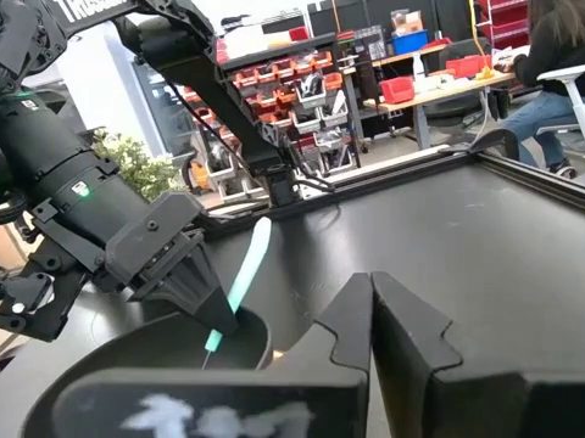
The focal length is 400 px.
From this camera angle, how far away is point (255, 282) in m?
0.50

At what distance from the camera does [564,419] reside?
3.4 cm

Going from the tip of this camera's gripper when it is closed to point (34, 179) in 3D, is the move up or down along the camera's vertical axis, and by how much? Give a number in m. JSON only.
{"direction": "up", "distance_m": 0.042}

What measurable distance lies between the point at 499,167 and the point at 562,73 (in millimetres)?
1313

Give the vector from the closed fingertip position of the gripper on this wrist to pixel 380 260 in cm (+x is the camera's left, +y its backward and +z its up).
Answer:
(-8.6, -35.9, -3.2)

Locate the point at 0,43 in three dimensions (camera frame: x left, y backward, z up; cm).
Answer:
(16.0, -23.3, 9.7)

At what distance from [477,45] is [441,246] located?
2555 millimetres

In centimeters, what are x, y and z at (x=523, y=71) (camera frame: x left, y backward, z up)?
(-107.0, -173.3, 68.8)

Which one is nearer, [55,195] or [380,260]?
[55,195]

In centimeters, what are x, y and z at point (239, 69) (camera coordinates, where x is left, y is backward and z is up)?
(25.9, -200.0, 74.3)

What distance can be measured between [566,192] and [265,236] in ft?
1.30

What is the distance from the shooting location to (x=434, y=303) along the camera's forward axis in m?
0.37

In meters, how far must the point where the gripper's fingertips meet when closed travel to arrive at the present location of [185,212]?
0.14

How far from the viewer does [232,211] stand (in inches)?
29.21

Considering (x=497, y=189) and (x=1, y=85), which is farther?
(x=497, y=189)

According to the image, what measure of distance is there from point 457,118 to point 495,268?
2915mm

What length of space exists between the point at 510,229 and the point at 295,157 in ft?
1.25

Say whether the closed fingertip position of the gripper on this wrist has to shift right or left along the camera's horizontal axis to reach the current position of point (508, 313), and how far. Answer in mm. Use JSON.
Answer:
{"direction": "right", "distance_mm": 166}

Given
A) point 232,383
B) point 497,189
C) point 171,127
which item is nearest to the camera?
point 232,383

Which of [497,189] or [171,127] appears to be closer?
[497,189]

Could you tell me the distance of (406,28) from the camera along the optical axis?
335.7cm

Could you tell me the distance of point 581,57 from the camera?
157.7cm

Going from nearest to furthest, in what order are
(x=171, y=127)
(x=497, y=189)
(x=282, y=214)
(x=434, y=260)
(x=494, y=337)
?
(x=494, y=337)
(x=434, y=260)
(x=497, y=189)
(x=282, y=214)
(x=171, y=127)

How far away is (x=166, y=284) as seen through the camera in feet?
0.84

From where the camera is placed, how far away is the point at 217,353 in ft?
0.97

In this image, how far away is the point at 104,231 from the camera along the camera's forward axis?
25.1 cm

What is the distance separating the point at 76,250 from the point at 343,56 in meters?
2.20
